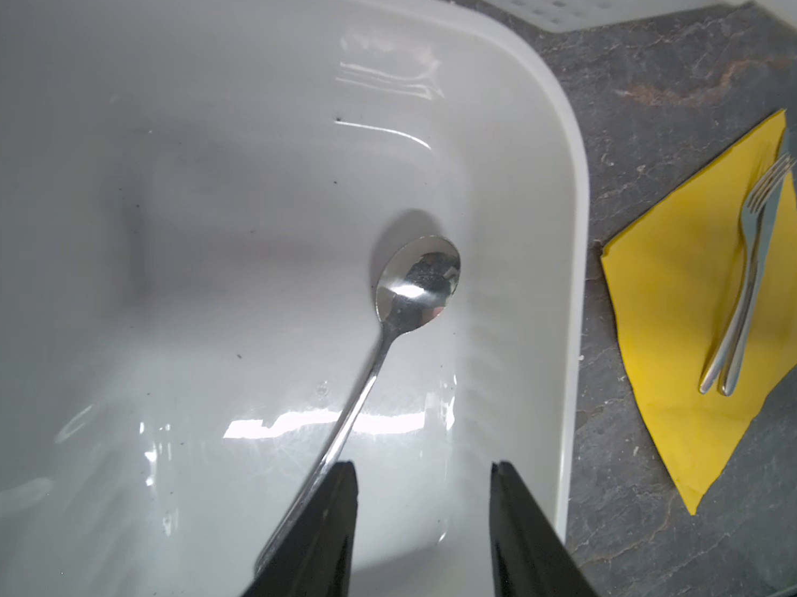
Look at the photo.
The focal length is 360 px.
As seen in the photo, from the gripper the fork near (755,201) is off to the right.
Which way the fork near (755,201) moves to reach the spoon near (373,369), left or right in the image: left.
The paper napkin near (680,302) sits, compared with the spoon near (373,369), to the right in the photo.
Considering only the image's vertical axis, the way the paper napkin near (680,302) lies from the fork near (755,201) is down.
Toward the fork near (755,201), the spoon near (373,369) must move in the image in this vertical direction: up.
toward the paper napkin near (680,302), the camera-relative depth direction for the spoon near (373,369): farther
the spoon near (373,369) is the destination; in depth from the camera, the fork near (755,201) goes closer
